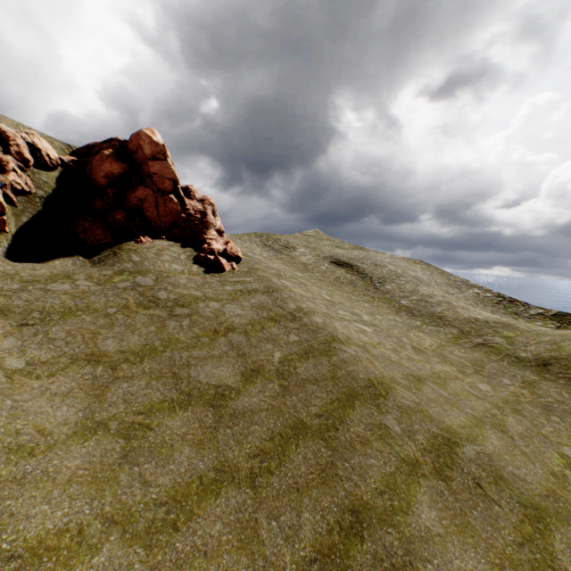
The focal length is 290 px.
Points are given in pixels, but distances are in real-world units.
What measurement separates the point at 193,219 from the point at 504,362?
27.1 meters

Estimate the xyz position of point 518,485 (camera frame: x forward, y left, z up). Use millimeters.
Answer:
(10656, -8708, -7476)

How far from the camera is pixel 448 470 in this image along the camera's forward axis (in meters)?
10.5

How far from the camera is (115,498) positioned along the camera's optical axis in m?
7.79

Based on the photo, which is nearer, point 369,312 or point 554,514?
point 554,514

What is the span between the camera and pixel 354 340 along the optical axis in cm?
1689

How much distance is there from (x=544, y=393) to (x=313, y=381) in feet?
51.6

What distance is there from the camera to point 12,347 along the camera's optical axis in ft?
35.3

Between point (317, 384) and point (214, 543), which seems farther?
point (317, 384)

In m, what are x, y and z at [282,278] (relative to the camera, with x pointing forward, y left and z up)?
(23.03, 0.25, 0.54)

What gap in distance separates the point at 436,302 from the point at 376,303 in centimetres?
688

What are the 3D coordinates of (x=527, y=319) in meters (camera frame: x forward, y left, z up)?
(41.50, -35.21, -4.99)

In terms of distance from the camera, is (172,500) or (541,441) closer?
(172,500)

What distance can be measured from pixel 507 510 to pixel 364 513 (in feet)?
17.5

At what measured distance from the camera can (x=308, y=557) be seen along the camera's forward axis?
299 inches

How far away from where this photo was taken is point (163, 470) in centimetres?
873

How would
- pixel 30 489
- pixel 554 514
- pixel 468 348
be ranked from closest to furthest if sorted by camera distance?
1. pixel 30 489
2. pixel 554 514
3. pixel 468 348

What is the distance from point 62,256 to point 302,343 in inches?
599

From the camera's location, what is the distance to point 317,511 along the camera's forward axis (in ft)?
28.0

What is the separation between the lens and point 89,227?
1945 centimetres

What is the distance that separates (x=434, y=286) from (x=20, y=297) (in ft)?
142

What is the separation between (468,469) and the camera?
10703 millimetres

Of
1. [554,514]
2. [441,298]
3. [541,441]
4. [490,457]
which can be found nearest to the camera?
[554,514]
